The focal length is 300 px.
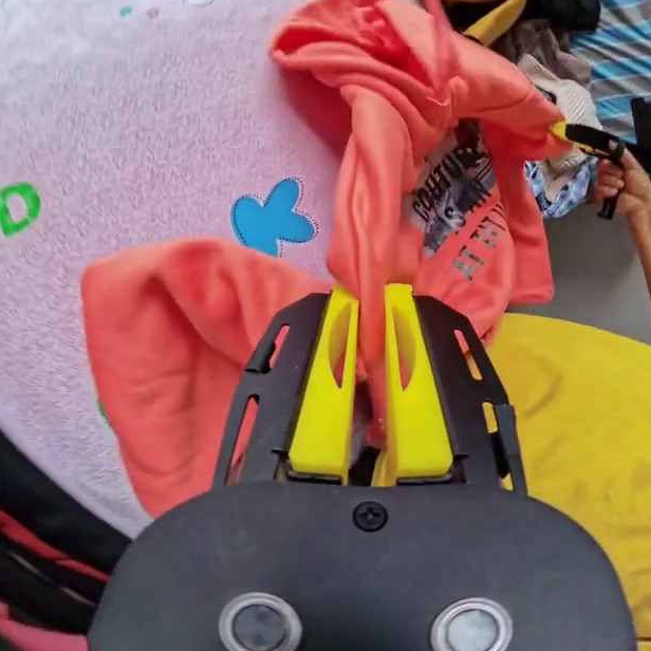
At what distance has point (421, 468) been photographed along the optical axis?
6.5 cm

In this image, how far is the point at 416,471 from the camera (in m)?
0.065

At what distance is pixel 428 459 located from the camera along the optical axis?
0.219 feet

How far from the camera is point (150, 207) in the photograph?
297mm

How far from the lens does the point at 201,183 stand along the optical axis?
0.325 meters

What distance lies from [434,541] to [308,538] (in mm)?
24

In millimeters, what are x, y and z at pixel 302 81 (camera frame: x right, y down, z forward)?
(-44, -358, 347)

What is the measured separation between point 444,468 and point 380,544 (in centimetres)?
2.6

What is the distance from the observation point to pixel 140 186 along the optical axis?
0.282 meters

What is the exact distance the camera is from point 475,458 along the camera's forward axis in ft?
0.210

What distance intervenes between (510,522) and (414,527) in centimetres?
2.0

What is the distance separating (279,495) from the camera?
5.7cm

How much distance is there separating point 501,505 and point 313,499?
0.039m

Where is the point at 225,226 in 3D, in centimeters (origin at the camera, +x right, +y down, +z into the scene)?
(-13.0, -12.2, 35.4)

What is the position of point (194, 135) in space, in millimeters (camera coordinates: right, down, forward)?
(-170, -229, 303)

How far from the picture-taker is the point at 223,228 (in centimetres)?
35.3
